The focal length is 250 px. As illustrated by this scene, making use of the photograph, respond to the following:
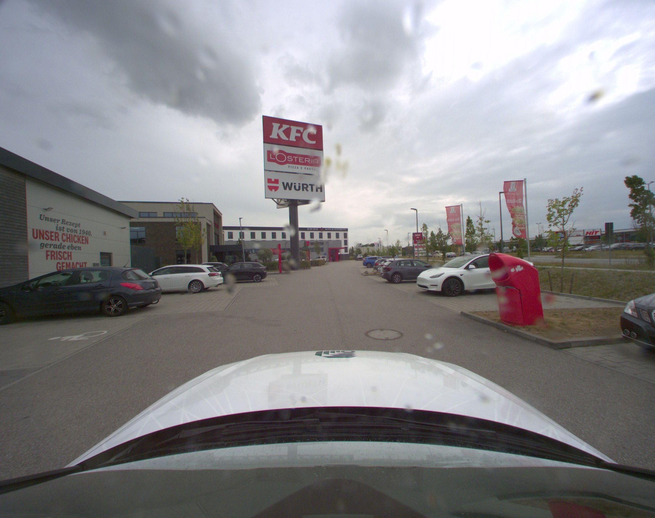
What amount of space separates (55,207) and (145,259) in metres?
10.1

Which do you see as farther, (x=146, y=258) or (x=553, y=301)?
(x=146, y=258)

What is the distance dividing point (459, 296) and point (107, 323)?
435 inches

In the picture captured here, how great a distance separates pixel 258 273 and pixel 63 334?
12896 millimetres

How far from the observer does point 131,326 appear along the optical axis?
6.06m

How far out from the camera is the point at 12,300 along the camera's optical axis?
6.69 metres

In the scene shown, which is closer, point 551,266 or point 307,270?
point 551,266

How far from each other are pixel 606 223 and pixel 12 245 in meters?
34.9

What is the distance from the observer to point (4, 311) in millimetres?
6673

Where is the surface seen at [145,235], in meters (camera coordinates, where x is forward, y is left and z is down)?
(28.87, 22.02, -2.60)

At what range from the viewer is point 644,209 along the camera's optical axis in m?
16.4

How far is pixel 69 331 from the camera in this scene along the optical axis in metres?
5.71

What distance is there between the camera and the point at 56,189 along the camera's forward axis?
40.9 feet

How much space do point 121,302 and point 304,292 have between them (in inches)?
261

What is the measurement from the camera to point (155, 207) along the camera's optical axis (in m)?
32.2

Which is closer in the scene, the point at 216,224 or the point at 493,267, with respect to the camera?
the point at 493,267

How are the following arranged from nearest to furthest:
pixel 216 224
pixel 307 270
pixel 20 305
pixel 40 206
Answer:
pixel 20 305 → pixel 40 206 → pixel 307 270 → pixel 216 224

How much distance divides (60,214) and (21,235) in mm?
2608

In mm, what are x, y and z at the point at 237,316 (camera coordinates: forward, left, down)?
(6820, 2621, 1619)

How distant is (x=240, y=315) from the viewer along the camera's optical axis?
272 inches

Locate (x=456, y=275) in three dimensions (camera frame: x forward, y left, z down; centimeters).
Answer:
(937, -477, 66)

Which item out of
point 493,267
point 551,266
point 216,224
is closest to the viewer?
point 493,267

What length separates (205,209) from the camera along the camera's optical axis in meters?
33.8
